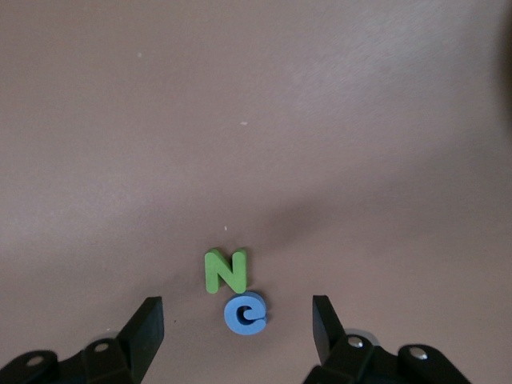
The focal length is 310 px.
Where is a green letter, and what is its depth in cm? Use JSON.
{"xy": [218, 268], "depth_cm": 22.5}
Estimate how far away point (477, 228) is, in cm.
22.0
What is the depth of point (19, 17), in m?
0.219
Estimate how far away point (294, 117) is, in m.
0.216
